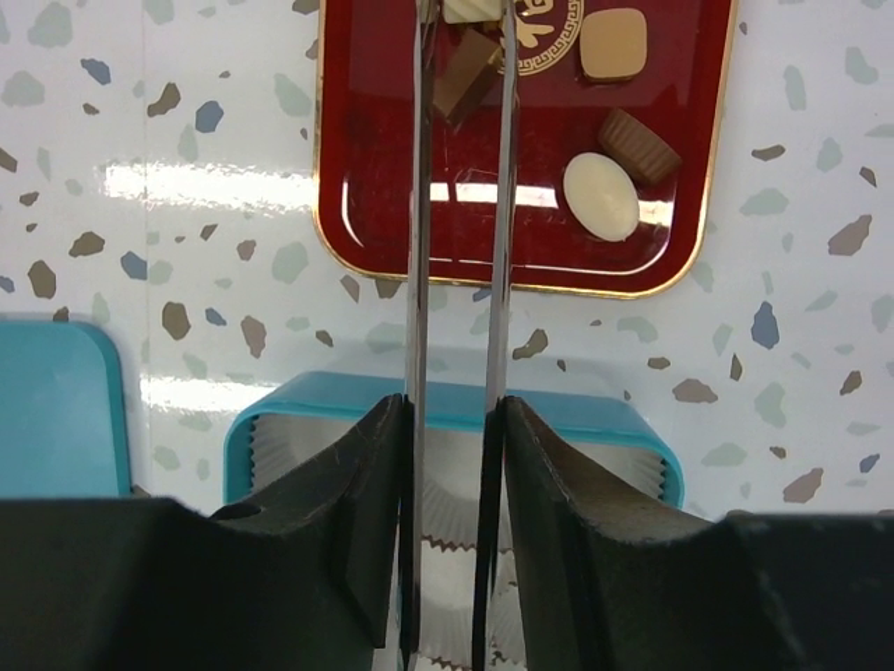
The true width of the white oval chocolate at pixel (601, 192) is 27 millimeters.
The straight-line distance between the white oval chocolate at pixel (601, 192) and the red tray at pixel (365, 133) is 109 millimeters.
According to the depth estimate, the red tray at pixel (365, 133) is 250 millimeters from the camera.
